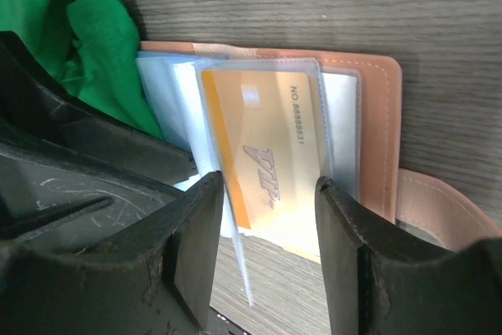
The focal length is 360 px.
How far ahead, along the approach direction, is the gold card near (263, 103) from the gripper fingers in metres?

0.024 meters.

